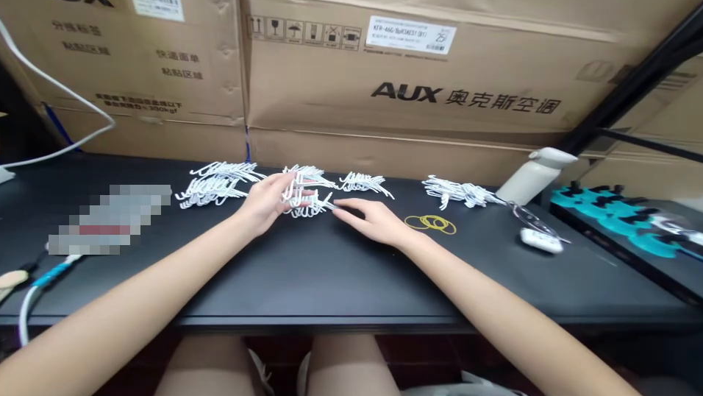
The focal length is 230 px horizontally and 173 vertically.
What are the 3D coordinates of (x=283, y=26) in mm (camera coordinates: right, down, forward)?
(-107, -358, 324)

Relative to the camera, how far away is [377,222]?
0.35 m

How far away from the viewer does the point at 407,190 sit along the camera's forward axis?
541mm

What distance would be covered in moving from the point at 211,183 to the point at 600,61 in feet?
2.48

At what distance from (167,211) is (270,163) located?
9.44 inches

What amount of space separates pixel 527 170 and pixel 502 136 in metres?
0.12

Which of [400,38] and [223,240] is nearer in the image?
[223,240]

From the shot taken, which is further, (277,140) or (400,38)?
(277,140)

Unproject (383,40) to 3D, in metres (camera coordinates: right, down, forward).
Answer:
(0.052, -0.342, 0.352)

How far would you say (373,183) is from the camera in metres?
0.52

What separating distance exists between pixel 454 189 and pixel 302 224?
0.36 metres

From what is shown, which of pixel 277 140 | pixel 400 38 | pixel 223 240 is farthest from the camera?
pixel 277 140

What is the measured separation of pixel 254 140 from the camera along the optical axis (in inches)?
18.99

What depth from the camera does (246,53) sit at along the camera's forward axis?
13.79 inches

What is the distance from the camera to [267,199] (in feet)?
0.97

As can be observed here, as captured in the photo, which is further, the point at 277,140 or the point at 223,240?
the point at 277,140

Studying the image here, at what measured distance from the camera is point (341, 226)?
38.5cm

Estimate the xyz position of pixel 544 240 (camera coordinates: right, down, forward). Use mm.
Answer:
(334, 96, 444)

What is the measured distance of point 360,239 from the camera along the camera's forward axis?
366 millimetres

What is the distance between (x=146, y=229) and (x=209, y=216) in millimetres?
92

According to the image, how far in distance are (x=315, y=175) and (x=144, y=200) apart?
0.982 feet

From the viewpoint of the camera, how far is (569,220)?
0.60 meters

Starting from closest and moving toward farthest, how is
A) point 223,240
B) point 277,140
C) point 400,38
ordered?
1. point 223,240
2. point 400,38
3. point 277,140
